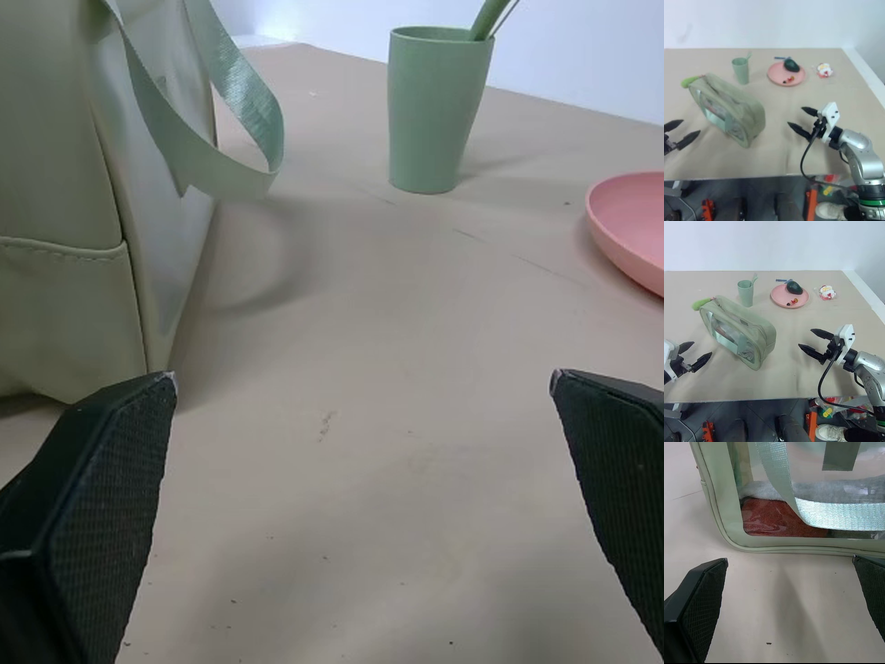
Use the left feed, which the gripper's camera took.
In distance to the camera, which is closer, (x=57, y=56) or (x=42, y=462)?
(x=42, y=462)

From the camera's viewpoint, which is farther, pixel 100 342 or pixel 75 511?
pixel 100 342

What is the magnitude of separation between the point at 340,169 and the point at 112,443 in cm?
38.7

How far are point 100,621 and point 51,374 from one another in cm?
14.4

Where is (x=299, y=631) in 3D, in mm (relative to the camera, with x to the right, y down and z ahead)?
(-9, 79, 142)

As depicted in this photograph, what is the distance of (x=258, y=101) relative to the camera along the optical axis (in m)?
0.293

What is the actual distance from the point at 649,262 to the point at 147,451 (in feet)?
0.904

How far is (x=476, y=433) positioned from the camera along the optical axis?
201 millimetres

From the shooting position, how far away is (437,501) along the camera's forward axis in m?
0.176

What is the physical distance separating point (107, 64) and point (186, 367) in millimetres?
118

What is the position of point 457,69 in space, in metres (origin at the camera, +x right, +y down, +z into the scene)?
(0.083, -0.174, 0.364)

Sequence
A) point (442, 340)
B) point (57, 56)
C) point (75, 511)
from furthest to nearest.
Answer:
point (442, 340) → point (57, 56) → point (75, 511)

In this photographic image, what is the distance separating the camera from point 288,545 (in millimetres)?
162

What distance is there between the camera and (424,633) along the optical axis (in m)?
0.143

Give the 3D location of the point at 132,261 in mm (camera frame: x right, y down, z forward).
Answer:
(-63, -22, 169)

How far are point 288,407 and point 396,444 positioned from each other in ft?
0.142

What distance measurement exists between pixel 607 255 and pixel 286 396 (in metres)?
0.207

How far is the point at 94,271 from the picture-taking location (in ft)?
0.540

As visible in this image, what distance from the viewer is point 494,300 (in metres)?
0.278

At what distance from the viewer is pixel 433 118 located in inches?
15.00

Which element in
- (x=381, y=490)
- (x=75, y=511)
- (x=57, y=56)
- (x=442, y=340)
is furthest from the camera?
(x=442, y=340)

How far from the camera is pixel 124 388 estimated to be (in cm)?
8.5

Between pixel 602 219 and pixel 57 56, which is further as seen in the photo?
pixel 602 219
